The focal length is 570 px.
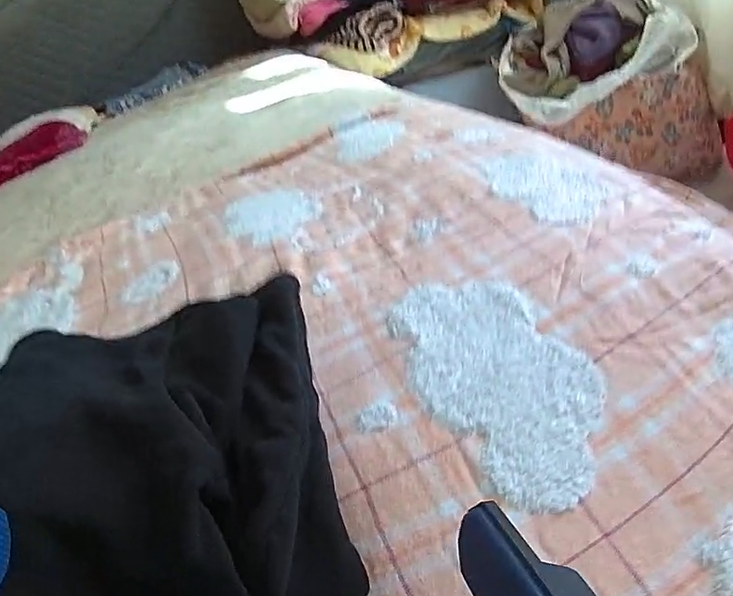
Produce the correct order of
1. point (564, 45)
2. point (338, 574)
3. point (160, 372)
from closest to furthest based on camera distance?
point (338, 574) < point (160, 372) < point (564, 45)

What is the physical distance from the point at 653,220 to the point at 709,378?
149 millimetres

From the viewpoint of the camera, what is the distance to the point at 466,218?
429 millimetres

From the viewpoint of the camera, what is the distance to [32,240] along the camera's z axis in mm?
759

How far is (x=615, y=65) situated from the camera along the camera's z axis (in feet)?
4.053

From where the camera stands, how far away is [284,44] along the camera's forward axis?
1748 millimetres

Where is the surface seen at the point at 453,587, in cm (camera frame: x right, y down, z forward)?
(3.7, 10.5, 19.2)

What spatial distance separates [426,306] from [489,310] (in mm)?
41

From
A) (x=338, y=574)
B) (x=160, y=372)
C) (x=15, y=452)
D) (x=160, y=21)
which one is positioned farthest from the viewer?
(x=160, y=21)

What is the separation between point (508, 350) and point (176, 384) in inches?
6.63

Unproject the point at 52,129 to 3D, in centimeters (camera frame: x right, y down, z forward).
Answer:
(-85.4, -50.0, 138.2)

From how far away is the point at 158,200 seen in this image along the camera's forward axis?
0.714 m

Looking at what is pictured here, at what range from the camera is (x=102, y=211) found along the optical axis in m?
0.760

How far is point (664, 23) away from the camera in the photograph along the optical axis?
1.134 m

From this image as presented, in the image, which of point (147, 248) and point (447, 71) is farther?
point (447, 71)

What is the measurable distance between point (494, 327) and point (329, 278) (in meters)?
0.140

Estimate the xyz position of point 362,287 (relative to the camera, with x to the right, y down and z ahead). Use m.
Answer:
(-0.003, -0.007, 0.391)

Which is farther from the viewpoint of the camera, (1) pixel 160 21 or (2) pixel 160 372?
(1) pixel 160 21

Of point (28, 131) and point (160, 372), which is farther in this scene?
point (28, 131)

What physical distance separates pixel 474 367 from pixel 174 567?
18.1 centimetres

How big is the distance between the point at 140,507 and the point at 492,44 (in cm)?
168.9

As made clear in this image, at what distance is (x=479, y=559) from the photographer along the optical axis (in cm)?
10.3

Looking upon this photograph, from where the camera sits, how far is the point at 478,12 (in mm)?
1547
